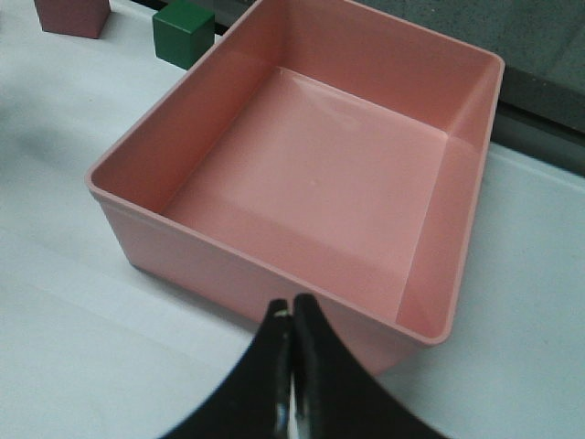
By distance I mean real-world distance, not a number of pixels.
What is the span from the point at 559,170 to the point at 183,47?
1.441ft

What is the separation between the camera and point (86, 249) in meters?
0.36

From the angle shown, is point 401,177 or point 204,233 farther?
point 401,177

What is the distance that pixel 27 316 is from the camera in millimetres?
322

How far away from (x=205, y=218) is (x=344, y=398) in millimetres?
333

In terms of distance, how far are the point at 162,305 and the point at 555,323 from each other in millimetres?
330

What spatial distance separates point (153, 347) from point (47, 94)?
28.8 cm

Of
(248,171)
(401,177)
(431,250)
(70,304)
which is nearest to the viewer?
(70,304)

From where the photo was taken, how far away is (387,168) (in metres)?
0.47

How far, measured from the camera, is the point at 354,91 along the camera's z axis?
0.52 meters

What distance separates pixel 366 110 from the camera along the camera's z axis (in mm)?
516

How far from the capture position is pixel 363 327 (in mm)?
268

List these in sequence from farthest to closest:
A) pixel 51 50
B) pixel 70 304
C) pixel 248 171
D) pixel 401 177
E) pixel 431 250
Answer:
1. pixel 51 50
2. pixel 401 177
3. pixel 248 171
4. pixel 431 250
5. pixel 70 304

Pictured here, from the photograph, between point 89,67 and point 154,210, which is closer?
point 154,210

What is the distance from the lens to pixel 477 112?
0.43 metres

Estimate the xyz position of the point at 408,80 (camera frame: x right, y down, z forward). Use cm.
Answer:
(12.7, -13.8, 48.6)

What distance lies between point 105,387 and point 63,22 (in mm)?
398

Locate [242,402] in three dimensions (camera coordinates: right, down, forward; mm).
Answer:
(-7, 30, 69)

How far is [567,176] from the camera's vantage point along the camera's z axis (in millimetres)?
508

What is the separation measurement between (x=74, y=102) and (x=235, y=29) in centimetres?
18.3

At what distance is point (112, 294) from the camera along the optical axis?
13.44 inches

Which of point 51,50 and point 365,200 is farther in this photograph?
point 51,50

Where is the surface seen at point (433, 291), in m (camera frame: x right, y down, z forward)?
(0.098, 0.056, 0.309)
